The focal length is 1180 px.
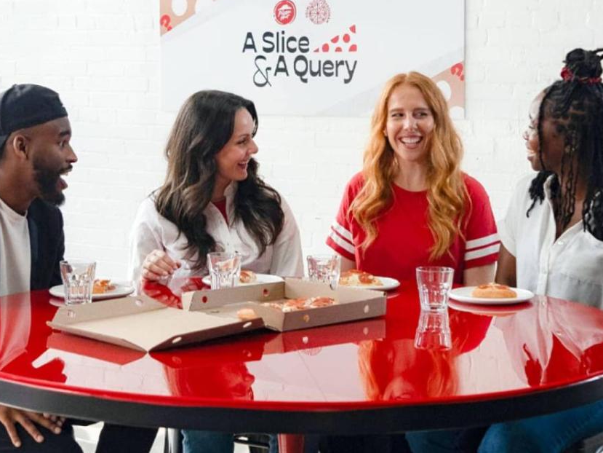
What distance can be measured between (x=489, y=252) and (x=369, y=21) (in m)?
1.84

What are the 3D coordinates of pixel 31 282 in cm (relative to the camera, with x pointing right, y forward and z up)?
(-68, 293, -14)

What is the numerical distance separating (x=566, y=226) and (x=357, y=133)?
215 cm

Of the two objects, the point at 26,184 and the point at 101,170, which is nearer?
the point at 26,184

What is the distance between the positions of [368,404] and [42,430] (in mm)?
950

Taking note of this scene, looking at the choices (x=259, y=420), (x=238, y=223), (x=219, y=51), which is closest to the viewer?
(x=259, y=420)

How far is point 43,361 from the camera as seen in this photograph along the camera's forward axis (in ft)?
6.76

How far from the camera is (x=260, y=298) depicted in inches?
104

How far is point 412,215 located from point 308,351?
4.19 ft

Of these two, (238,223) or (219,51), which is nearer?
(238,223)

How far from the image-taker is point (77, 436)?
4.21 m

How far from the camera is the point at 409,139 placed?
342cm

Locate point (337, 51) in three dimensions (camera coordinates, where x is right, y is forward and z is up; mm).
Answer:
(155, 5032, 748)

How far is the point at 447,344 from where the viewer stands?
7.33 feet

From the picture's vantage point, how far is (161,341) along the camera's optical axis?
2.15m

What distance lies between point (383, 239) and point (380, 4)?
1.81m

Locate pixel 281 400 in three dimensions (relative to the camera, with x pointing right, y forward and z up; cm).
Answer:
(-3, 181, -27)

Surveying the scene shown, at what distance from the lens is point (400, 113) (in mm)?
3471

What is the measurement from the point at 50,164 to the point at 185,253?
1.90ft

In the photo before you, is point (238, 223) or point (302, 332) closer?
point (302, 332)

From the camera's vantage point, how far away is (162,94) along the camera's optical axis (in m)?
5.49

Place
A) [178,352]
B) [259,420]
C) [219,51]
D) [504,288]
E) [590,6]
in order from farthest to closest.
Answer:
[219,51], [590,6], [504,288], [178,352], [259,420]

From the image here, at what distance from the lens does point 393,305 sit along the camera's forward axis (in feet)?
8.83
